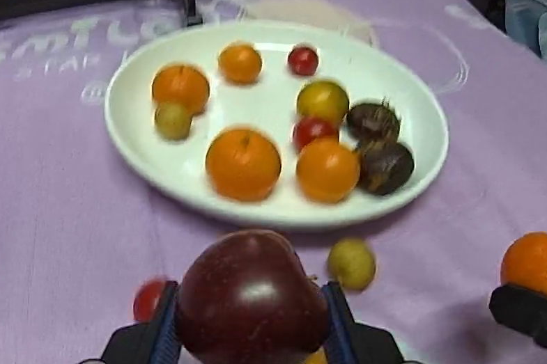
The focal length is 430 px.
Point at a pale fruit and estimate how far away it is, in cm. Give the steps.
Location: (350, 264)
Opposite edges: (351, 238), (351, 292)
Span in pixels = 292 - 238 = 54 px
True span ≈ 3.0 cm
Depth = focal length · true span / span in pixels = 430 · 3.0 / 54 = 23.9 cm
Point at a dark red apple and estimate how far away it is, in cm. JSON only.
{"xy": [252, 303], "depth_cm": 9.3}
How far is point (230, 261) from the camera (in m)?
0.099
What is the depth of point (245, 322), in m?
0.092
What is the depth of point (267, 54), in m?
0.393
